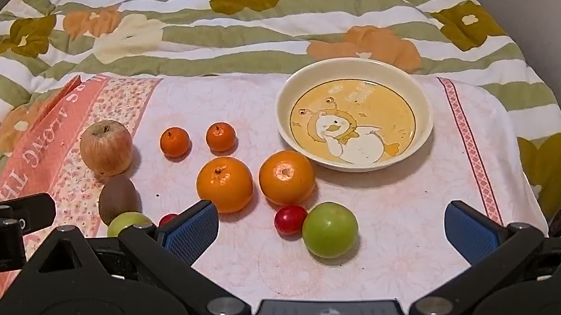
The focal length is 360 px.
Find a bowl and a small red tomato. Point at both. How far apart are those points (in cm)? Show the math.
Bowl: at (351, 113), depth: about 46.2 cm
Small red tomato: at (290, 218), depth: about 33.5 cm
Offset in the image plane: about 12.4 cm
Depth offset = 46.2 - 33.5 = 12.7 cm
Distance = sqrt(offset in the image plane^2 + depth offset^2) = sqrt(12.4^2 + 12.7^2) = 17.7 cm
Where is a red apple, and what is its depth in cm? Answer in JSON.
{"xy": [105, 141], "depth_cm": 35.3}
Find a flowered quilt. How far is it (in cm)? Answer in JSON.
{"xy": [390, 4], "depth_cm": 96.8}
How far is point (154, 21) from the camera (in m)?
0.973
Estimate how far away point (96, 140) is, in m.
0.350
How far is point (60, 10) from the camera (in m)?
1.012
